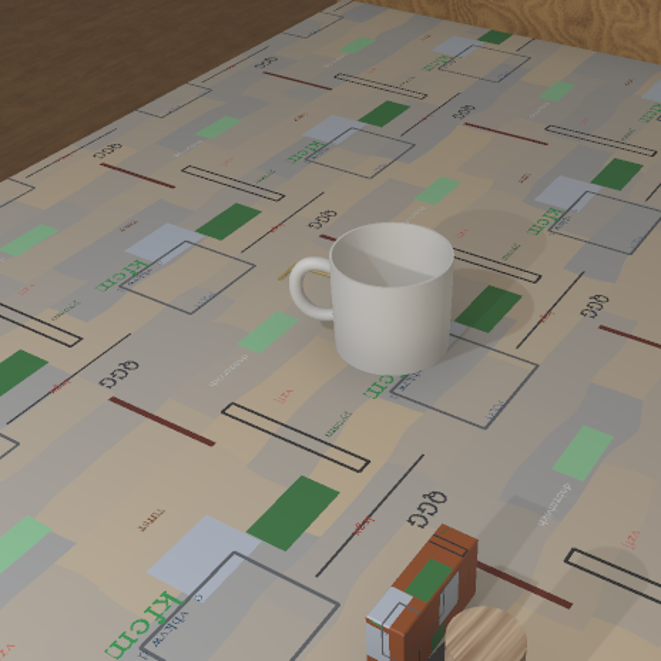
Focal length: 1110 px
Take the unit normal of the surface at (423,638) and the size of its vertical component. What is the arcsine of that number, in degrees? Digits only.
0

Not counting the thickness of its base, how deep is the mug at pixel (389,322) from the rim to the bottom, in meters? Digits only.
0.071

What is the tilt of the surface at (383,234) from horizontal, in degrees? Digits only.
89

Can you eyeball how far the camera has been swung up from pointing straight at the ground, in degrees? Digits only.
54

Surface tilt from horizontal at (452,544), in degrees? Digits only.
0

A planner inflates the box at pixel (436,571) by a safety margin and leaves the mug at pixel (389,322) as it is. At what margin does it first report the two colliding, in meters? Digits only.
0.184

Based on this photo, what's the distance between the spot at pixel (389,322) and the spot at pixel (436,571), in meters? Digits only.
0.218

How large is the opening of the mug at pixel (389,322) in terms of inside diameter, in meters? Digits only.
0.083

